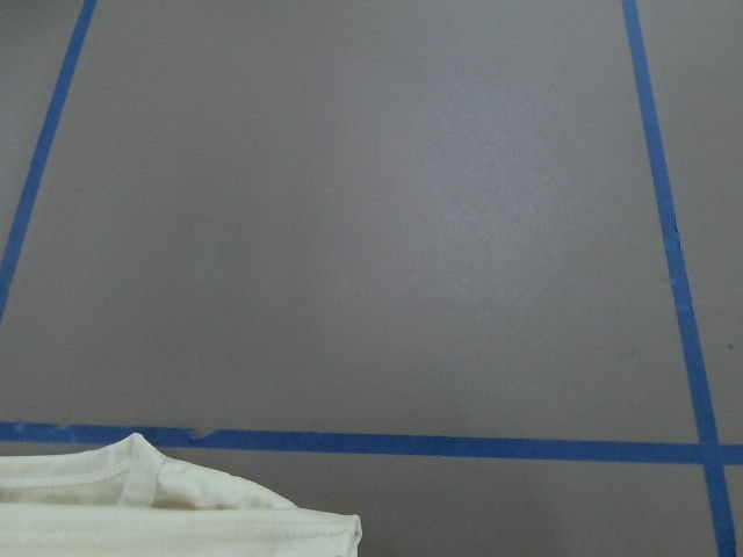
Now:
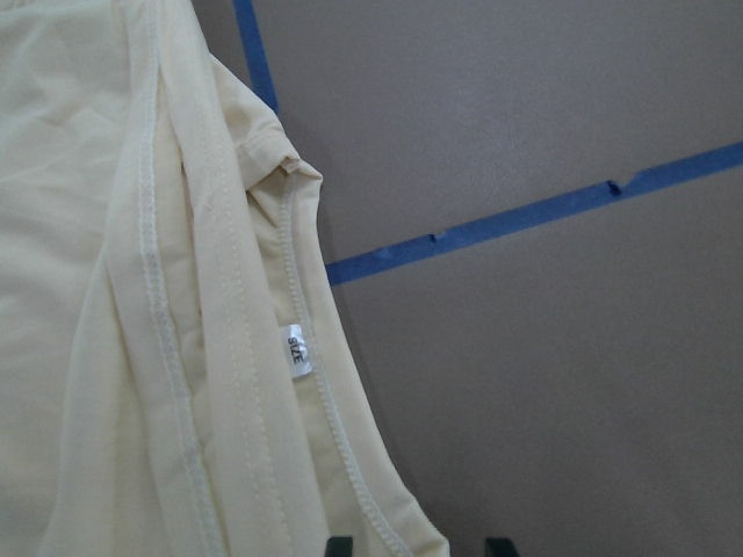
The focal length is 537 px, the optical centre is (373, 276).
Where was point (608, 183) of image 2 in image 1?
[192, 431]
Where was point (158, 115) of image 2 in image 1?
out of view
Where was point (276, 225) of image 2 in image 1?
out of view
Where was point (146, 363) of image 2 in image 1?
out of view
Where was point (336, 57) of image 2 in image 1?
[75, 245]
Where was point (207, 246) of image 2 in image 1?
out of view
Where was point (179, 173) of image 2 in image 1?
out of view
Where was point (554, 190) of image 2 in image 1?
[155, 421]
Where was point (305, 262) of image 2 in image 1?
out of view
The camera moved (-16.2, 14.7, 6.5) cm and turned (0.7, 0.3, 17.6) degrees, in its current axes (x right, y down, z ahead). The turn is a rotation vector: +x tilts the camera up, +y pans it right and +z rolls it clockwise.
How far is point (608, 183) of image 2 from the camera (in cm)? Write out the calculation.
Same point in image 1: (192, 431)
Lens distortion: small
Corrected for the turn = (192, 431) rotated by (-0.7, -0.3, -17.6) degrees = (245, 487)
Disparity in x = 245 − 608 = -363 px
Pixels from centre = 245 − 373 = -128 px
Depth = (focal length × move right − pixels from centre × move ahead) ÷ disparity = (537 × (-16.2) − (-128) × 6.5) ÷ (-363) = (-8699.4 − (-832)) ÷ (-363) = -7867.4 ÷ (-363) = 21.7 cm
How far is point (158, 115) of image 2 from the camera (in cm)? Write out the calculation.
Same point in image 1: out of view, so can't triangulate
Depth ≈ 24.7 cm
